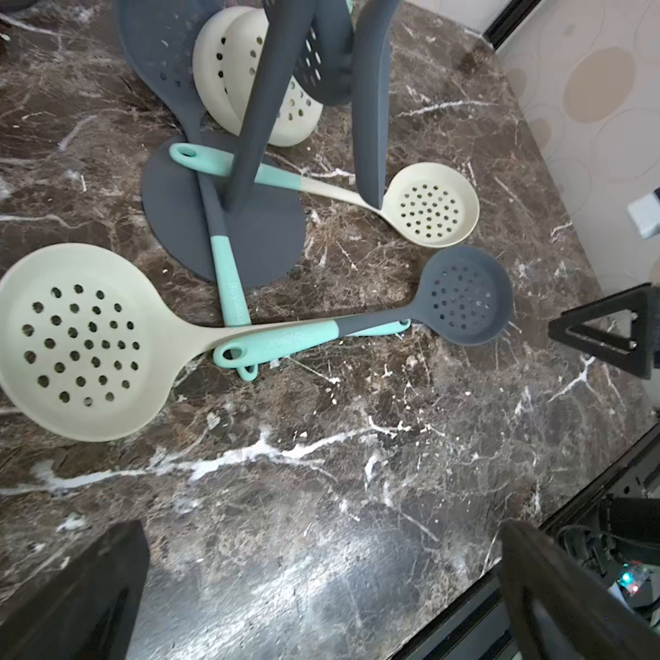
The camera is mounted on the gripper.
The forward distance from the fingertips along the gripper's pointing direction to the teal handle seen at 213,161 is 9.9 inches.
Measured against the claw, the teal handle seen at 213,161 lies left.
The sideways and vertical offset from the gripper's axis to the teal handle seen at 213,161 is 3.3 inches to the left and 2.6 inches up.
